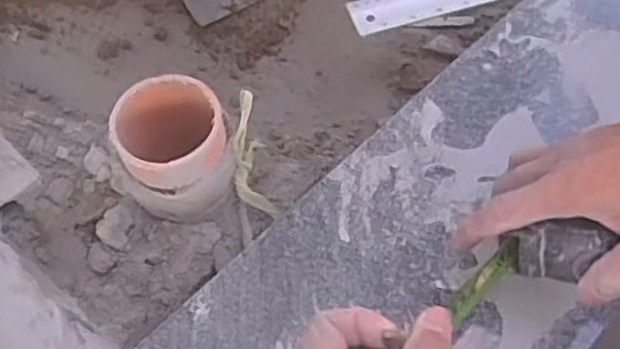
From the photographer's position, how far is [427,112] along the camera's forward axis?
538 mm

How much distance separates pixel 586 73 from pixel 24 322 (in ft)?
1.549

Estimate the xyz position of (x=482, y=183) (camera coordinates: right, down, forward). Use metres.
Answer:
(0.128, 0.006, 0.508)

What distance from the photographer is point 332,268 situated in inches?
18.80

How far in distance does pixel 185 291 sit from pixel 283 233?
113 millimetres

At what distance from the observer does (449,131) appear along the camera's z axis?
531mm

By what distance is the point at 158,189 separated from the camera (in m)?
0.522

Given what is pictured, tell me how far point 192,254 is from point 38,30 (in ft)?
1.113

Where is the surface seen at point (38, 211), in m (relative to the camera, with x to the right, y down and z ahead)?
(-0.225, 0.030, 0.574)

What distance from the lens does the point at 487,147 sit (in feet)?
1.718

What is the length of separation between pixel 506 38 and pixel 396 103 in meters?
0.123

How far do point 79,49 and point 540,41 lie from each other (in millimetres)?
457

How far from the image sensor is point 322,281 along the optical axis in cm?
47.3

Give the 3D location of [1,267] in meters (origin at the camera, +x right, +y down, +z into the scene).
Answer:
(-0.229, 0.068, 0.516)

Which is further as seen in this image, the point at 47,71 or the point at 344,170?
the point at 47,71

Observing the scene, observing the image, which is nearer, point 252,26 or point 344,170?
point 344,170

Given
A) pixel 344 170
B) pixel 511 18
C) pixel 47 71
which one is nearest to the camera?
pixel 344 170

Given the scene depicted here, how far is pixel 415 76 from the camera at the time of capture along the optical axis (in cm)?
66.5

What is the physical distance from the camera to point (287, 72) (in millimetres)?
693

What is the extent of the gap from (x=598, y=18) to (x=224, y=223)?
1.200ft

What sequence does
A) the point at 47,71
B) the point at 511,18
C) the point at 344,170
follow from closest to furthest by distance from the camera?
the point at 344,170
the point at 511,18
the point at 47,71

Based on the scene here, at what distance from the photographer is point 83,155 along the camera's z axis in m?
0.597
